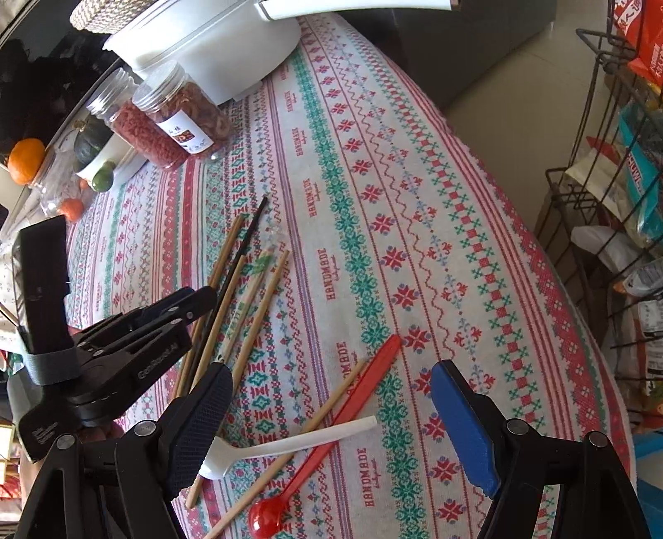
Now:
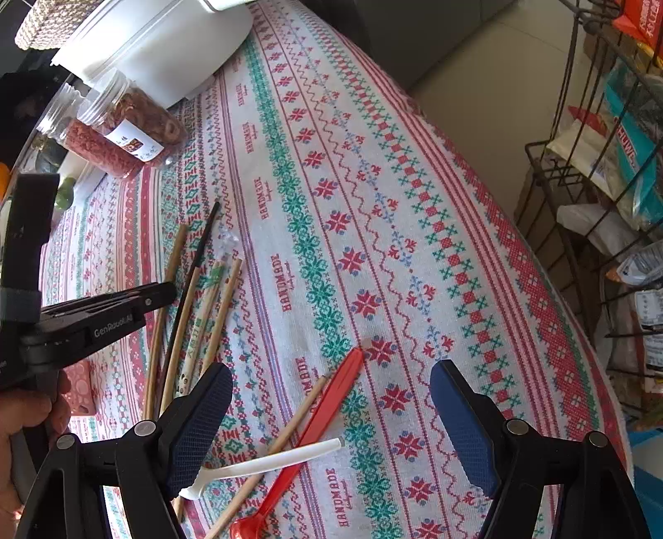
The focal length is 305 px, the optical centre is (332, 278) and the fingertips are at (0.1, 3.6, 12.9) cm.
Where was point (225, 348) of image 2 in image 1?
[266, 332]
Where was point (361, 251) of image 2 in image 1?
[402, 250]
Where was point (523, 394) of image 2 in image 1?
[539, 382]
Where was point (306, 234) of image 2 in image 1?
[352, 232]
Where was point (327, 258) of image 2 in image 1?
[371, 255]
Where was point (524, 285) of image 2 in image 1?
[543, 288]
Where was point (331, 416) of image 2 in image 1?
[366, 397]
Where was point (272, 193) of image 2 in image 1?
[320, 194]
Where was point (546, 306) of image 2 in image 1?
[561, 307]
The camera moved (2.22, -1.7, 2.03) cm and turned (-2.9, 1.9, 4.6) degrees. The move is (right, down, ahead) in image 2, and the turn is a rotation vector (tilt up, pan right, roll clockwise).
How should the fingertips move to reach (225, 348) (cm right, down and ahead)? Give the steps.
In image 1: (266, 332)
Lens distortion: too large to triangulate
Depth by eye ~ 20.5 cm
Right of the camera ~ -7.7 cm
Down from the camera ~ 5.0 cm
From the fingertips = (right, down, depth) - fingertips = (-7.7, 5.0, 20.5) - (0.1, 3.6, 12.9) = (-7.8, 1.4, 7.6) cm
Between the fingers? no
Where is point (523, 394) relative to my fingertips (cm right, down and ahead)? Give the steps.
In image 1: (539, 382)
Lens distortion: too large to triangulate
Depth by eye ~ 13.2 cm
Right of the camera ~ 10.2 cm
Down from the camera ~ 6.3 cm
From the fingertips = (right, down, depth) - fingertips = (10.2, 6.3, 13.2) - (0.1, 3.6, 12.9) = (10.1, 2.7, 0.3) cm
Between the fingers? no
